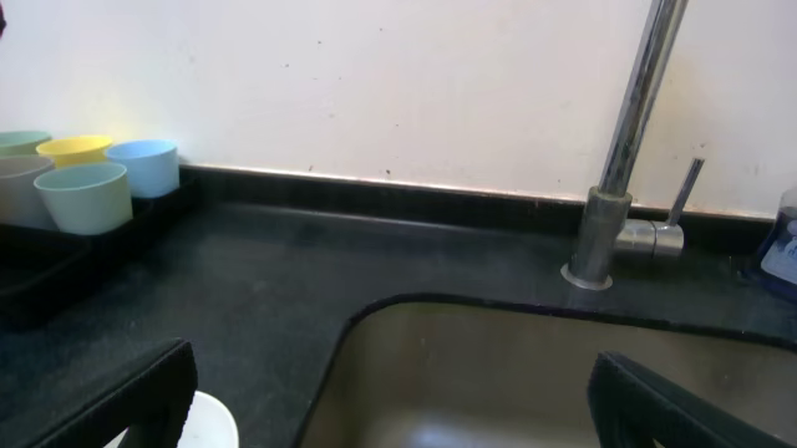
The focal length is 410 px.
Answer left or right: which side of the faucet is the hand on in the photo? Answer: left
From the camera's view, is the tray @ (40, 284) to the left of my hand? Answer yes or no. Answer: Yes.
